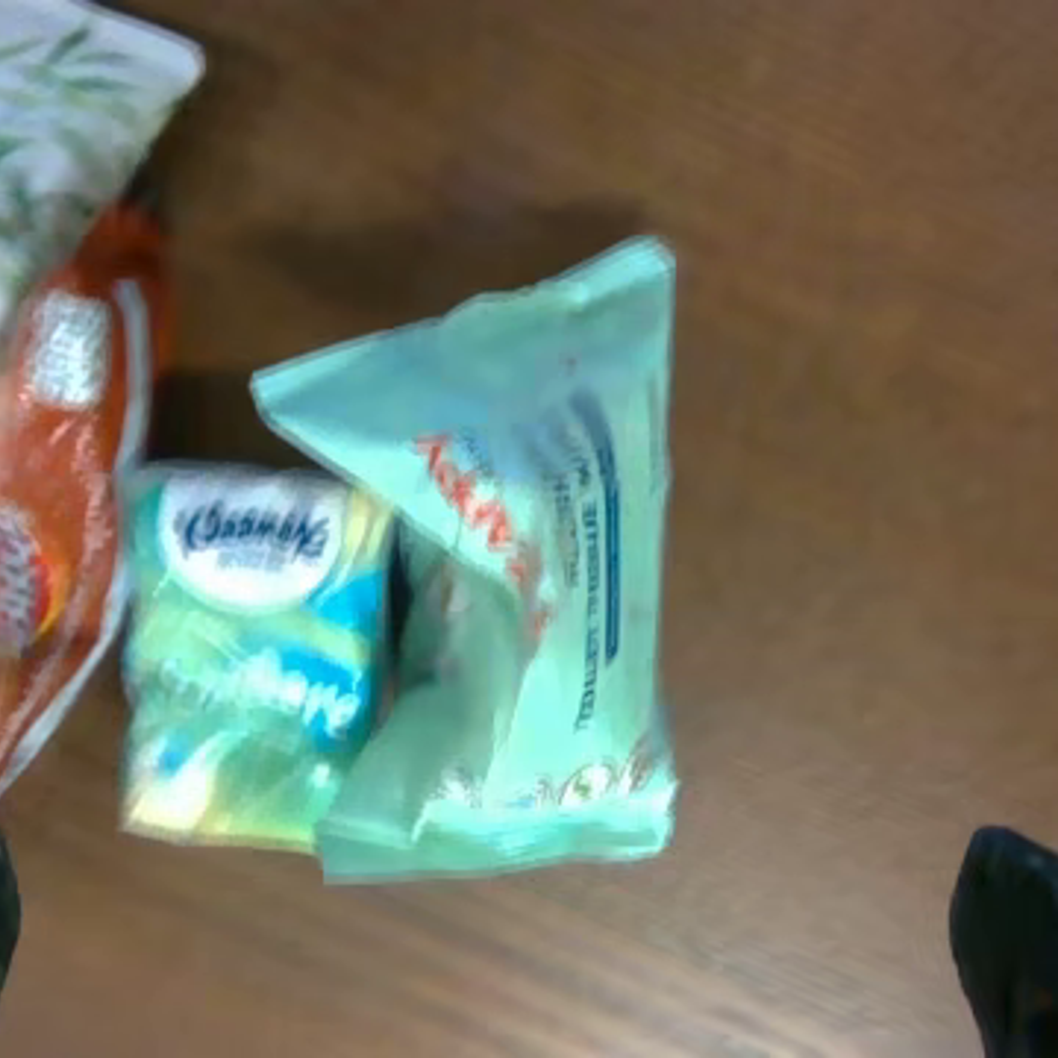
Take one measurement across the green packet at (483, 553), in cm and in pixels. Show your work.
Actual span ≈ 11.2 cm
Edge pixels: (461, 309), (513, 868)
Apparent span = √((513 − 461)² + (868 − 309)²) = 561 px
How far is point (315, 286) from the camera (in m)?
0.210
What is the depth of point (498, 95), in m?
0.207
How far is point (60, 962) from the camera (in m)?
0.222
